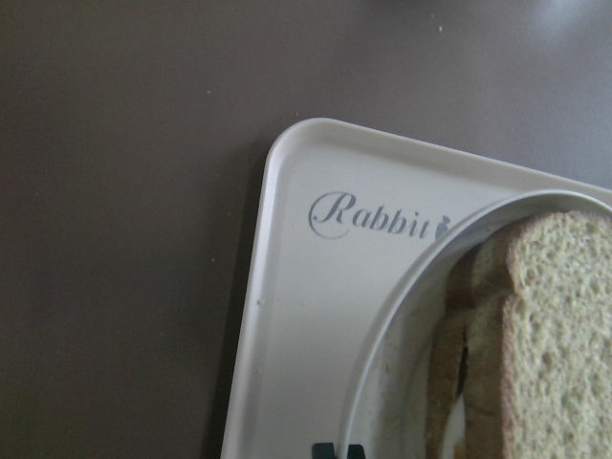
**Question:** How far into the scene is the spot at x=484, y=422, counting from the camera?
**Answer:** ~143 millimetres

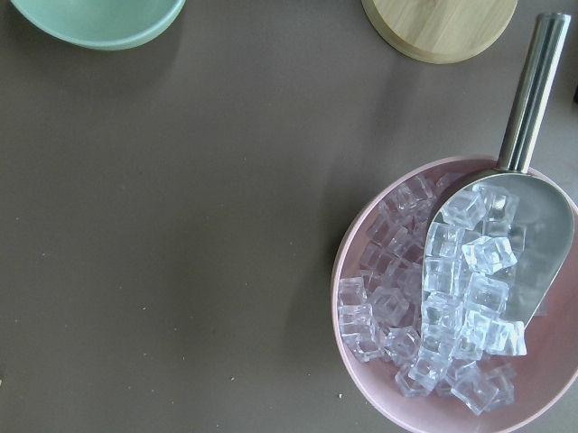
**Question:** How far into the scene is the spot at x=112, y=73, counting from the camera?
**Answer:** ~342 millimetres

